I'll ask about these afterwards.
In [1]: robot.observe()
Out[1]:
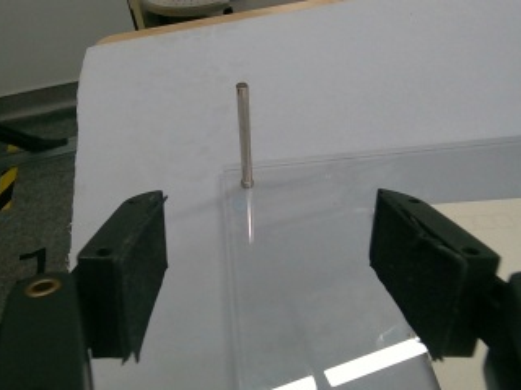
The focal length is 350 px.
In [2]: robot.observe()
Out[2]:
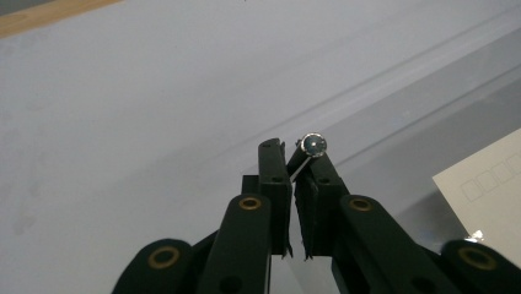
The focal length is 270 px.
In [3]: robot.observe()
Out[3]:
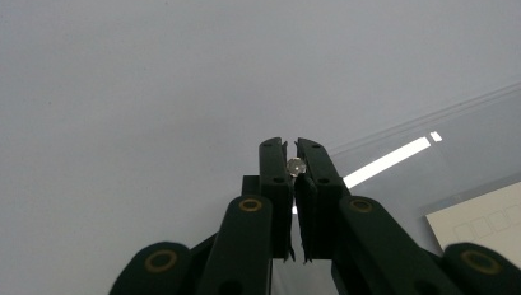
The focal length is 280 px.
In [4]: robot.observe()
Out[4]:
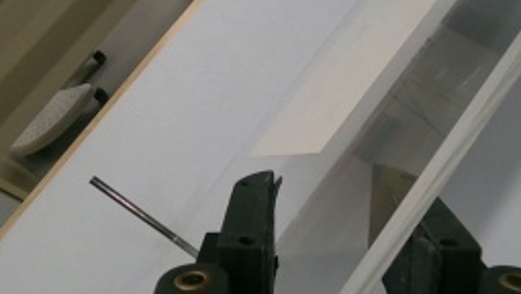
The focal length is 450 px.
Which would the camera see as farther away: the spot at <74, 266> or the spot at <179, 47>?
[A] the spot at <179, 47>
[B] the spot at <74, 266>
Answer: [A]
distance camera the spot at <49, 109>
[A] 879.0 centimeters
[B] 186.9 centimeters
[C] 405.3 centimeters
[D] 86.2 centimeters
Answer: [B]
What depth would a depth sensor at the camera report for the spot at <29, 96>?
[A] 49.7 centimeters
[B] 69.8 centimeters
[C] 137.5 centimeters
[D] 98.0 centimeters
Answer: [C]
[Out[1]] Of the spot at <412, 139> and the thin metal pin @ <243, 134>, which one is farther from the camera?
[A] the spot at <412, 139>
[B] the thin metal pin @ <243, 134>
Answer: [A]
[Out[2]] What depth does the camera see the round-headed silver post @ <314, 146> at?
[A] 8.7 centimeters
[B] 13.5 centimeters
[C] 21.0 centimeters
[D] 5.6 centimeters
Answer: [A]
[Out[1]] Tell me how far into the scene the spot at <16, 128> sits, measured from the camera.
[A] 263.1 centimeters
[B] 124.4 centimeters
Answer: [B]
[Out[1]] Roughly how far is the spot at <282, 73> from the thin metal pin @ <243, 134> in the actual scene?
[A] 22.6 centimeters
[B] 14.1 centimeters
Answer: [B]
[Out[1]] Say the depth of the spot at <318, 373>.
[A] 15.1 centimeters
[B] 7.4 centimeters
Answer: [A]
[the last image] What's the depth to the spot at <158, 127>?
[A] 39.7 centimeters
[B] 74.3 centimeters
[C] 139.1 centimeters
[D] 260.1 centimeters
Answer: [A]
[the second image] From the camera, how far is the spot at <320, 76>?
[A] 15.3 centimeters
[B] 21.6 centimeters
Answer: [B]
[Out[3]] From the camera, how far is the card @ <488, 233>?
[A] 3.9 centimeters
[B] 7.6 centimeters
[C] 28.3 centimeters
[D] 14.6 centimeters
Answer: [D]
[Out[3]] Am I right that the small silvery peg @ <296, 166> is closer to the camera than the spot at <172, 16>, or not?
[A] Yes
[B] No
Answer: [A]
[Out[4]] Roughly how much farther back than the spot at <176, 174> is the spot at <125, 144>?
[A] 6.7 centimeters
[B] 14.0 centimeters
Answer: [A]
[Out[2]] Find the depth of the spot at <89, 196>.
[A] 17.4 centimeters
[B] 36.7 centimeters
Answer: [A]
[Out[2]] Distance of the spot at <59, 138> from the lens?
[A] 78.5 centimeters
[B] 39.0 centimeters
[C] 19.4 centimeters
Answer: [C]
